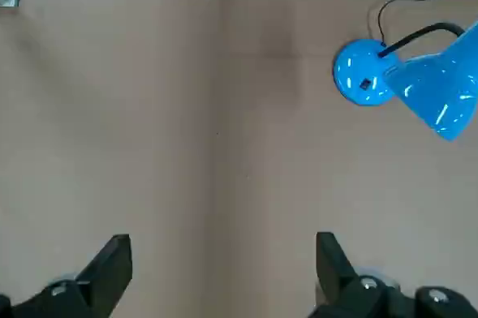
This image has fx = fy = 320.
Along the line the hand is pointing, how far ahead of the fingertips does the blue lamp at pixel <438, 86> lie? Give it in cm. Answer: 17.3
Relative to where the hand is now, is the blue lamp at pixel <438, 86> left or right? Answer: right
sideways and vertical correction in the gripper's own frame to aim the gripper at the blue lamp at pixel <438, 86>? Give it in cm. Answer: right 20.7 / up 7.4
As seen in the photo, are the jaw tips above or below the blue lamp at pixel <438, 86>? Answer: below
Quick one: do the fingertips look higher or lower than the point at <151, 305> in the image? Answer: higher
